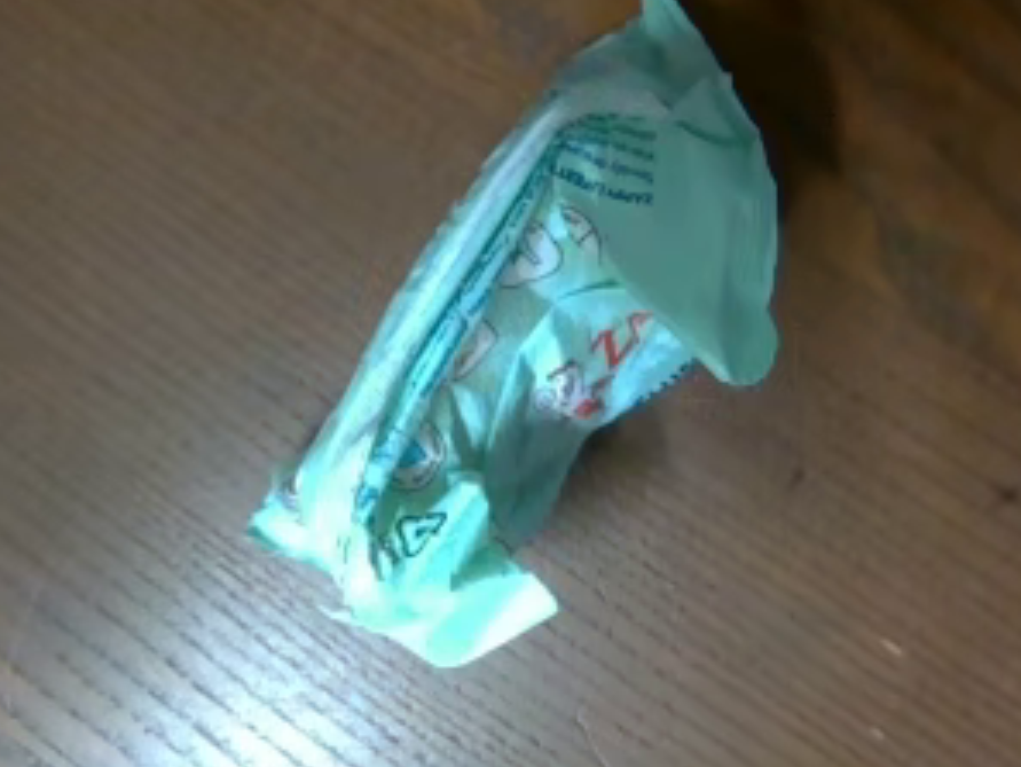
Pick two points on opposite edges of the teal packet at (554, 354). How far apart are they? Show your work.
Physical span ≈ 10.2 cm
Endpoints: (342, 617), (747, 117)
Span in pixels = √((747 − 342)² + (617 − 117)²) = 643 px
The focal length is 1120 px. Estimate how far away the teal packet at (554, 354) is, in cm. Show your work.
Distance from the camera = focal length × physical span ÷ span in pixels = 1120 × 10.2 ÷ 643 = 17.8 cm
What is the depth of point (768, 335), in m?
0.164
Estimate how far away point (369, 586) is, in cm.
17.8
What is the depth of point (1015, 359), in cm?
20.1
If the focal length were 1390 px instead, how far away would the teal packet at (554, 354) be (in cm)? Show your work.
Distance from the camera = focal length × physical span ÷ span in pixels = 1390 × 10.2 ÷ 643 = 22.0 cm
